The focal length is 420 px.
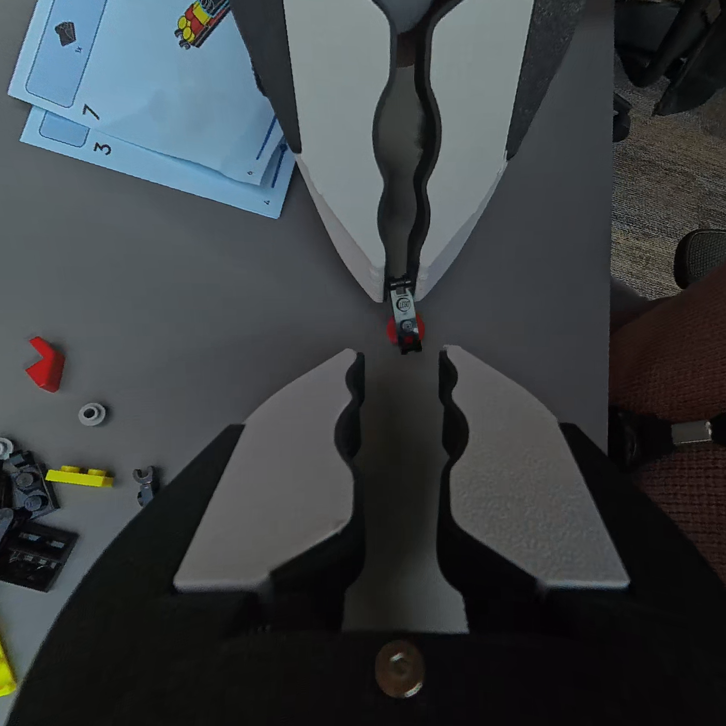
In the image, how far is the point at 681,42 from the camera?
0.69 m

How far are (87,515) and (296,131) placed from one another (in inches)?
5.41

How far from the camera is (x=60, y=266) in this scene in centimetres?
17.1

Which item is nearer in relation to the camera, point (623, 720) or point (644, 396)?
point (623, 720)

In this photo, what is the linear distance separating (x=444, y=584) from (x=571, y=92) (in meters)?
0.27

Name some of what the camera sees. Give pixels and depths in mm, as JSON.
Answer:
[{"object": "grey round stud", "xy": [92, 414], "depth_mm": 154}, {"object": "open instruction booklet", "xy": [139, 89], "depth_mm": 188}]

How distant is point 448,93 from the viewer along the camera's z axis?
11.9 centimetres

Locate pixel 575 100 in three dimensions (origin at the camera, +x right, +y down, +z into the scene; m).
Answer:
(0.122, -0.148, 0.232)

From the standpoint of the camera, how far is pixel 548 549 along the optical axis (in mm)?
63

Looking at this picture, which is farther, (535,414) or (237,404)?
(237,404)

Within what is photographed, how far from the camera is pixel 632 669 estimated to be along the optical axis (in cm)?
4.7

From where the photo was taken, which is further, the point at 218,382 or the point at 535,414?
the point at 218,382

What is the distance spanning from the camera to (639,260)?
43.39 inches

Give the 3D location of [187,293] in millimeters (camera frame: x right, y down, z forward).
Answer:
(-67, -26, 173)

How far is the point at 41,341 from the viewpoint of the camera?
0.15 meters

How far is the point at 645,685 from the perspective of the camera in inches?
1.71

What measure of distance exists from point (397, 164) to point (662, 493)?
0.19 m

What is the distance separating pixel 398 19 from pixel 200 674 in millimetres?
168
